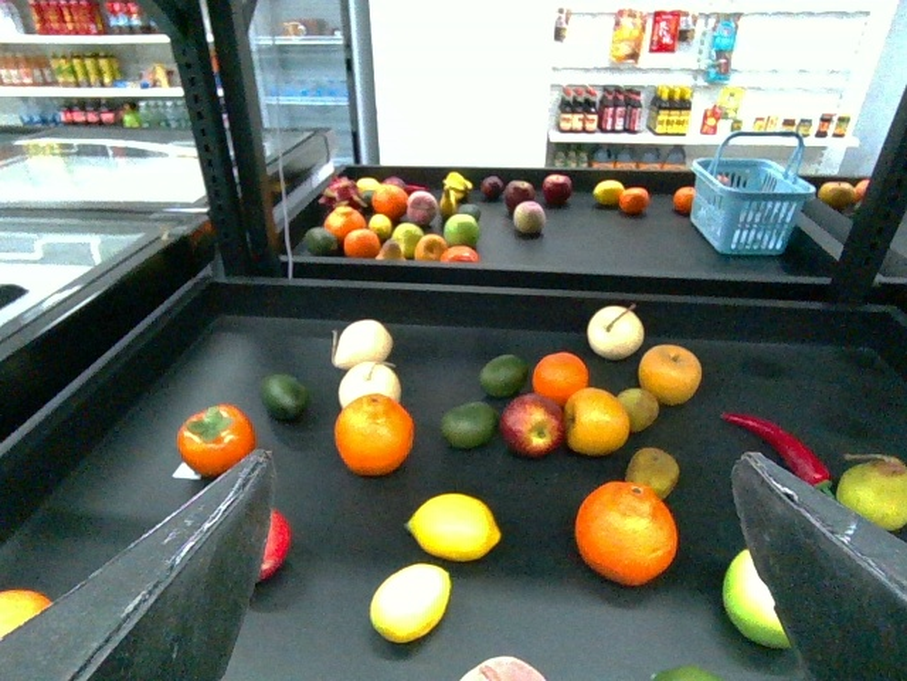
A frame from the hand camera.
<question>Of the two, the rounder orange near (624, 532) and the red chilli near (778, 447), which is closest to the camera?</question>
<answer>the rounder orange</answer>
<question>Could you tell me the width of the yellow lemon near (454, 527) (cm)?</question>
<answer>around 7.9 cm</answer>
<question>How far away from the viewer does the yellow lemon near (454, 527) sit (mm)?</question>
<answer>around 574 mm</answer>
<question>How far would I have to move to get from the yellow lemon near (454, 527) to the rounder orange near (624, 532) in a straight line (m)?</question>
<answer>around 0.166 m</answer>
